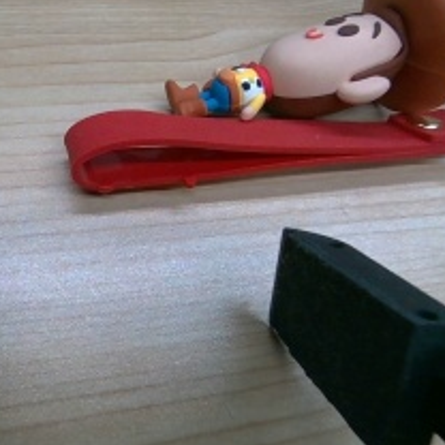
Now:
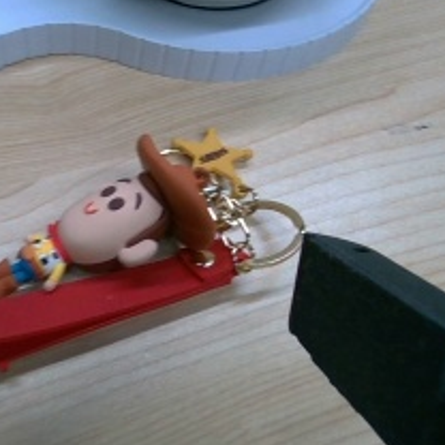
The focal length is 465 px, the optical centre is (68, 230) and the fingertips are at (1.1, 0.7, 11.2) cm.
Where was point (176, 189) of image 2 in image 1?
[442, 7]
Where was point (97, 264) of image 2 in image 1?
[306, 99]
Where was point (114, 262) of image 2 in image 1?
[331, 97]
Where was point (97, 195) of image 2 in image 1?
[319, 25]
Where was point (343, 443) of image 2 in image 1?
out of view
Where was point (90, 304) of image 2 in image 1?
[294, 138]
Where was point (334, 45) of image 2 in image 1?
out of view
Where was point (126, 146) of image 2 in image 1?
[319, 16]
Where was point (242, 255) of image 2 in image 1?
out of view
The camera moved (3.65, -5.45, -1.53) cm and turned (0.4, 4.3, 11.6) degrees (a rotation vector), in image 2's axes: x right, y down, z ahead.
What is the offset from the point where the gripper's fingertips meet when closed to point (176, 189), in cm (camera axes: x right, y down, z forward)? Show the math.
Same point in image 1: (442, 7)
Lens distortion: small
With the camera's turn undone = (442, 7) rotated by (-0.4, -4.3, -11.6) degrees = (339, -41)
Parallax in y = -41 − 189 = -230 px
Pixels from centre = -41 − 230 = -271 px
Depth = (focal length × move down − pixels from centre × move ahead) ÷ parallax = (465 × (-5.45) − (-271) × (-1.53)) ÷ (-230) = (-2534.25 − 414.63) ÷ (-230) = -2948.88 ÷ (-230) = 12.8 cm
Right of the camera = (x − centre x) × depth ÷ focal length = (176 − 68) × 12.8 ÷ 465 = 3.0 cm
Down from the camera = (y − centre y) × depth ÷ focal length = (189 − 230) × 12.8 ÷ 465 = -1.1 cm
Offset = (right, down, depth) − fingertips = (3.0, -1.1, 12.8) − (1.1, 0.7, 11.2) = (1.9, -1.8, 1.6) cm
Between the fingers? no
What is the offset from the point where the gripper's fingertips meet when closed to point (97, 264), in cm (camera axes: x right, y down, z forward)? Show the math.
Same point in image 1: (306, 99)
Lens distortion: small
With the camera's turn undone = (306, 99) rotated by (-0.4, -4.3, -11.6) degrees = (234, 66)
Parallax in y = 66 − 264 = -198 px
Pixels from centre = 66 − 230 = -164 px
Depth = (focal length × move down − pixels from centre × move ahead) ÷ parallax = (465 × (-5.45) − (-164) × (-1.53)) ÷ (-198) = (-2534.25 − 250.92) ÷ (-198) = -2785.17 ÷ (-198) = 14.1 cm
Right of the camera = (x − centre x) × depth ÷ focal length = (97 − 68) × 14.1 ÷ 465 = 0.9 cm
Down from the camera = (y − centre y) × depth ÷ focal length = (264 − 230) × 14.1 ÷ 465 = 1.0 cm
Offset = (right, down, depth) − fingertips = (0.9, 1.0, 14.1) − (1.1, 0.7, 11.2) = (-0.2, 0.3, 2.9) cm
Between the fingers? no
